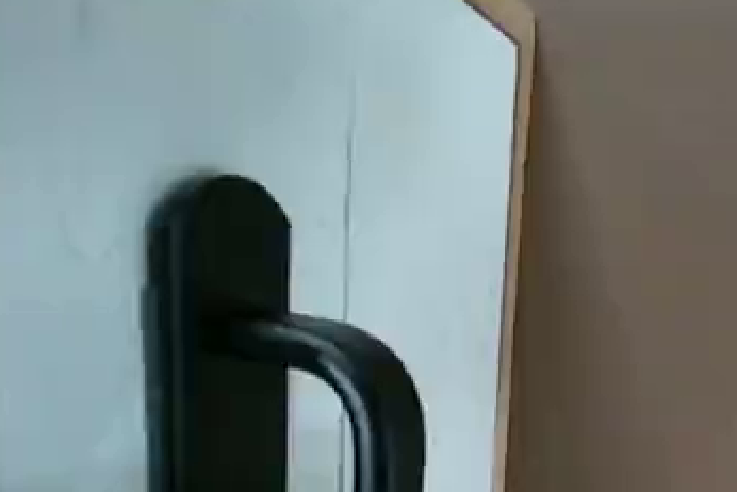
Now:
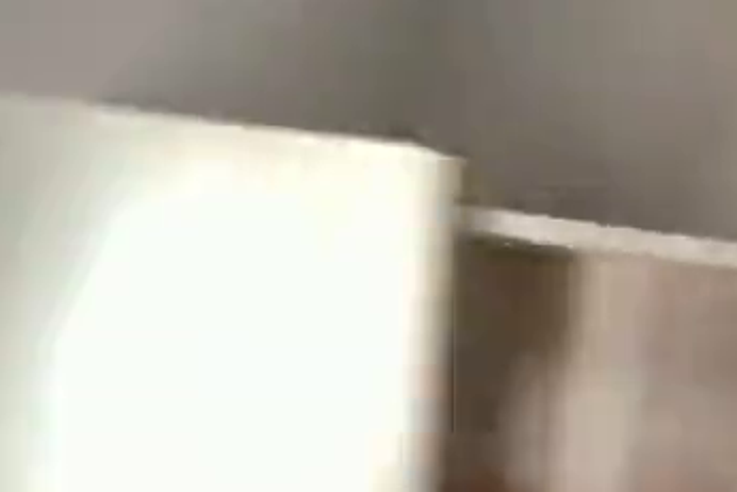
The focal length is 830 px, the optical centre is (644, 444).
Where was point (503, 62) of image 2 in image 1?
out of view
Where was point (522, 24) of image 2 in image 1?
out of view
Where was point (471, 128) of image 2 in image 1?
out of view
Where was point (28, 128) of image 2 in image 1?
out of view
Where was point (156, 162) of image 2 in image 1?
out of view
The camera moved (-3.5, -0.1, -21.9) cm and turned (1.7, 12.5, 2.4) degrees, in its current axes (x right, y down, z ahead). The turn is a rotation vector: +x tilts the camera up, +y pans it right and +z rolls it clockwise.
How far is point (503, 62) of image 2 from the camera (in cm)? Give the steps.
In image 1: out of view, so can't triangulate
Depth ≈ 45.1 cm
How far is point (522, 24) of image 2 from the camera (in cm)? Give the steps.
In image 1: out of view, so can't triangulate
Depth ≈ 44.8 cm
